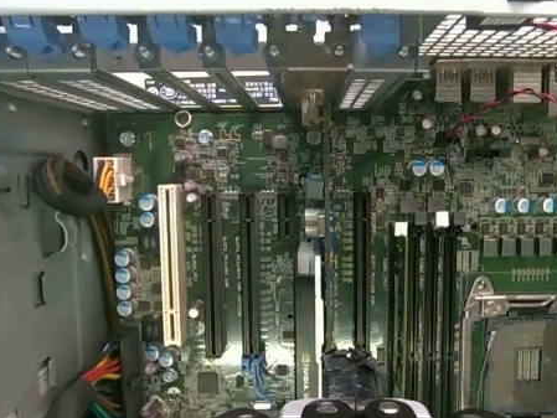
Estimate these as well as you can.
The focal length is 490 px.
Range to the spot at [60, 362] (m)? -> 0.233
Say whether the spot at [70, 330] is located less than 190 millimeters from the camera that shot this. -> No
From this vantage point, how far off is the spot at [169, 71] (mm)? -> 164
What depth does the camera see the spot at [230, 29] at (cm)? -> 14.3
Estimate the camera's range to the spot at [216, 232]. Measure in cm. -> 27.0
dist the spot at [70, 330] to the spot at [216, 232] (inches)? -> 3.4
